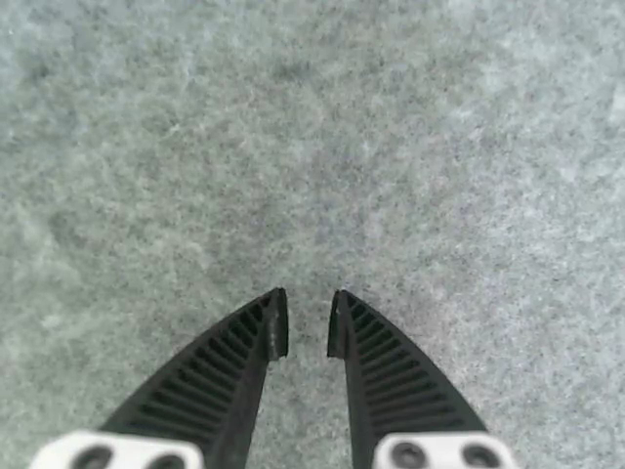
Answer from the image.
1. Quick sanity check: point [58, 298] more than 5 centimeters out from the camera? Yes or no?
yes
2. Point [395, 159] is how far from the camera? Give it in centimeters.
13.0 centimeters
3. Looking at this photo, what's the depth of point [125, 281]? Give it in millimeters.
123 millimeters
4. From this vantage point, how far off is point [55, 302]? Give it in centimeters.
12.0 centimeters
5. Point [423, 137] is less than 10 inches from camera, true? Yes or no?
yes
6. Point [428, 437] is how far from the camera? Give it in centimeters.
7.4 centimeters
